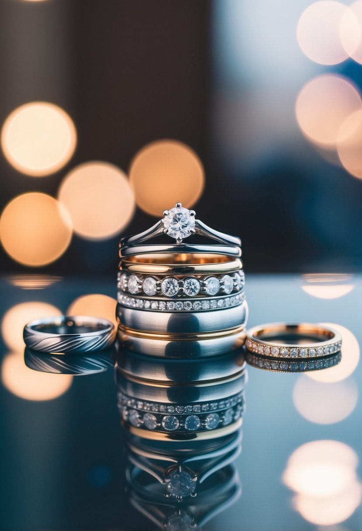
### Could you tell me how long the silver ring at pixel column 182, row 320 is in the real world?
around 2.1 centimeters

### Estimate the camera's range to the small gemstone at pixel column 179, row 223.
around 12.9 centimeters

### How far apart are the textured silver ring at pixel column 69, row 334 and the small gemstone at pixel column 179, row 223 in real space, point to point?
around 2.8 centimeters

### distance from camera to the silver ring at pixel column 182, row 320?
around 12.7 centimeters

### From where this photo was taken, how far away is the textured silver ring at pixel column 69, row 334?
around 13.4 centimeters

